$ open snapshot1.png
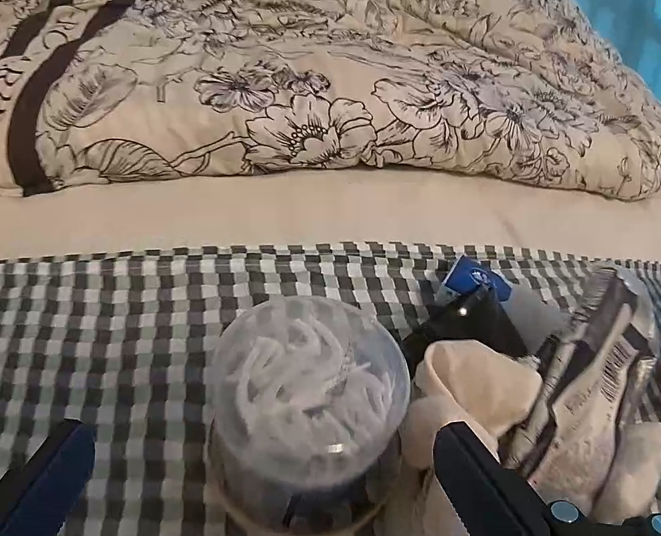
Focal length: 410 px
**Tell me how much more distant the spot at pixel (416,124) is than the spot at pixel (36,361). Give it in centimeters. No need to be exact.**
It's 17 cm farther away.

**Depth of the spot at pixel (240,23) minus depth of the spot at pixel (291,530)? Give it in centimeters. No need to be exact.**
About 36 cm.

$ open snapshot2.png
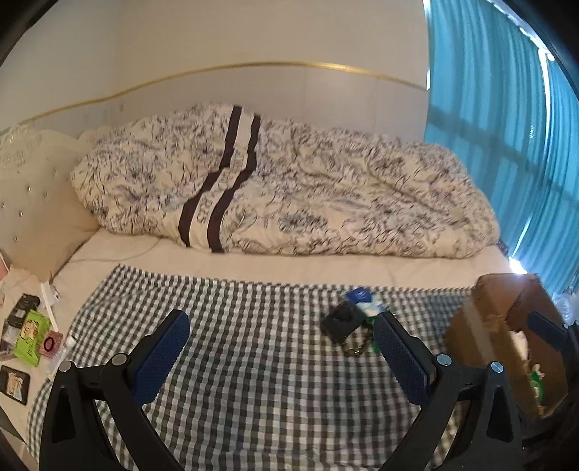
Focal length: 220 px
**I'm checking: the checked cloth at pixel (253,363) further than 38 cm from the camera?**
Nope.

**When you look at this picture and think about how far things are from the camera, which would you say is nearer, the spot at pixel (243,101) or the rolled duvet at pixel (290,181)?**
The nearer one is the rolled duvet at pixel (290,181).

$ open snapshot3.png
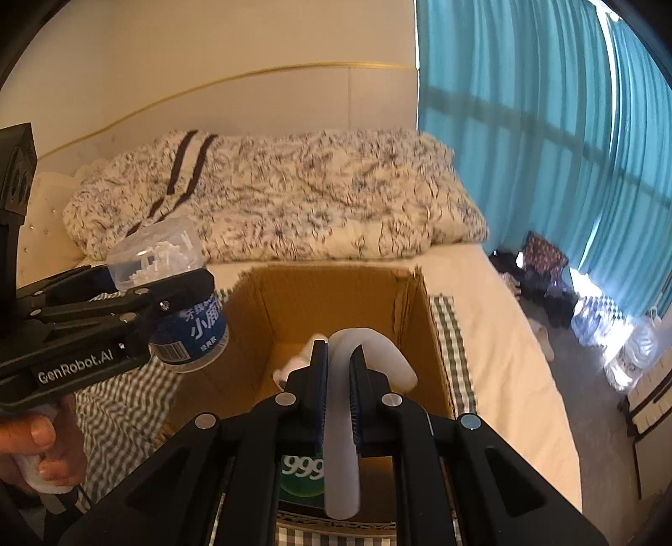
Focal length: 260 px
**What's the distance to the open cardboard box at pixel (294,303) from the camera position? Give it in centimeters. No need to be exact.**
Close to 36 cm.

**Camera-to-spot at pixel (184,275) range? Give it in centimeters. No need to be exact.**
Maybe 12 cm.

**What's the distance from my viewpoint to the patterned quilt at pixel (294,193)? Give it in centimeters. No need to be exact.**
Its depth is about 75 cm.

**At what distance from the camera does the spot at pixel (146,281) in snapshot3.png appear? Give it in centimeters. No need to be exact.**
Approximately 11 cm.

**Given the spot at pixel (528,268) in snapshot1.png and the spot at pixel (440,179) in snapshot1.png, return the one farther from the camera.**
The more distant is the spot at pixel (440,179) in snapshot1.png.

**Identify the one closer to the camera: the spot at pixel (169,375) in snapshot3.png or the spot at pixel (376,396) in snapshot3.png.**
Pretty sure it's the spot at pixel (376,396) in snapshot3.png.

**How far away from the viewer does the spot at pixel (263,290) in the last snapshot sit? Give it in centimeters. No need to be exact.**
It's about 35 cm away.

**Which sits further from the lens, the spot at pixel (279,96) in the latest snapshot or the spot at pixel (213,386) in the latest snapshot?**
That's the spot at pixel (279,96) in the latest snapshot.

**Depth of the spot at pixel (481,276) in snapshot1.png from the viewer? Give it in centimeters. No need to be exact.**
The camera is 25 cm from the spot at pixel (481,276) in snapshot1.png.

